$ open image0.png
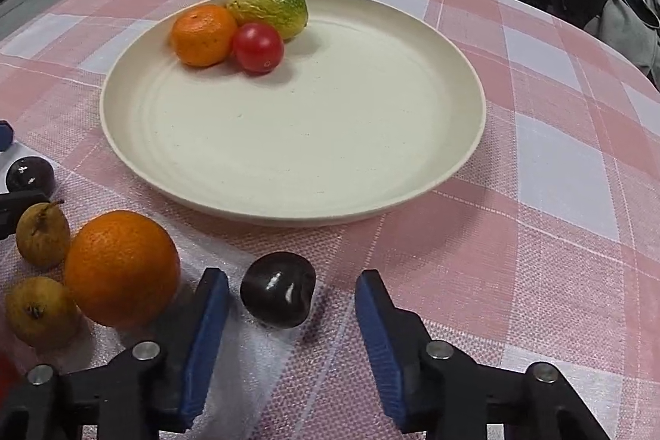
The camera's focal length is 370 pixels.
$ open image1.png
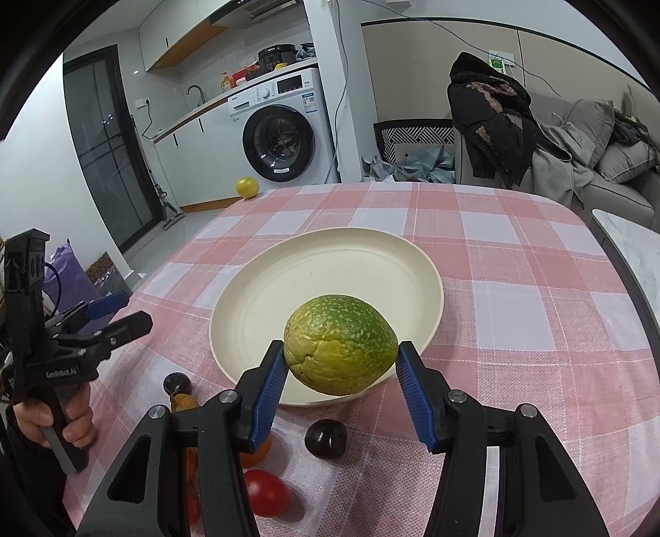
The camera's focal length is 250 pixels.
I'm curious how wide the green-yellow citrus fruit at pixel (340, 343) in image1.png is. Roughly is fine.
51 mm
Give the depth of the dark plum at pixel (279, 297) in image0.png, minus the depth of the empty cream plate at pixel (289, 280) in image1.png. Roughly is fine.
-146 mm
